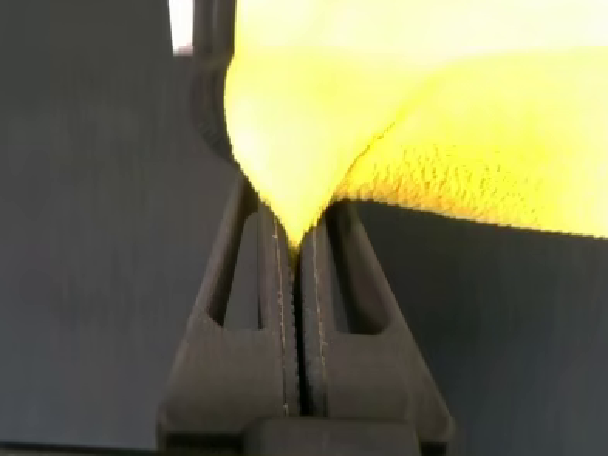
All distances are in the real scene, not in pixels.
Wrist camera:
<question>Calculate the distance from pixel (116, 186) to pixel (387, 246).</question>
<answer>5.6 inches</answer>
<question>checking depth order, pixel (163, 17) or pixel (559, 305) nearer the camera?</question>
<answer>pixel (163, 17)</answer>
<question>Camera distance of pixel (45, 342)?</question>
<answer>10.0 inches</answer>
